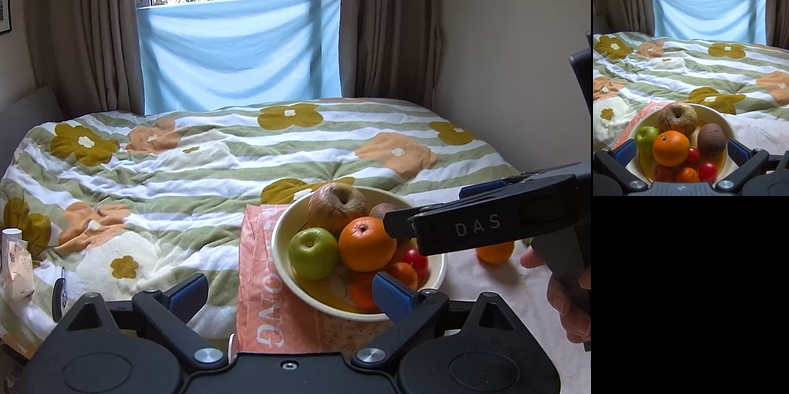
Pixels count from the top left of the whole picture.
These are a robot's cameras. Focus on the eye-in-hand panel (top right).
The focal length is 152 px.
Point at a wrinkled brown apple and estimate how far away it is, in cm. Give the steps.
Location: (677, 118)
Endpoints: (658, 114), (697, 121)
Apparent size = √((697 − 658)² + (121 − 114)²) = 40 px
True size ≈ 7.1 cm
Depth = focal length × true size / apparent size = 152 × 7.1 / 40 = 27.0 cm
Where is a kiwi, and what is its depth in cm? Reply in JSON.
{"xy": [711, 139], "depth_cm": 24.0}
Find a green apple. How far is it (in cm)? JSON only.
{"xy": [645, 137], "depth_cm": 24.4}
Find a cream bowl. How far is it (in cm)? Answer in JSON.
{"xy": [727, 122], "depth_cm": 26.9}
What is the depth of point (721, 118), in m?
0.280
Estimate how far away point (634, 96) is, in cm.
74.6
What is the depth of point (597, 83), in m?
0.824
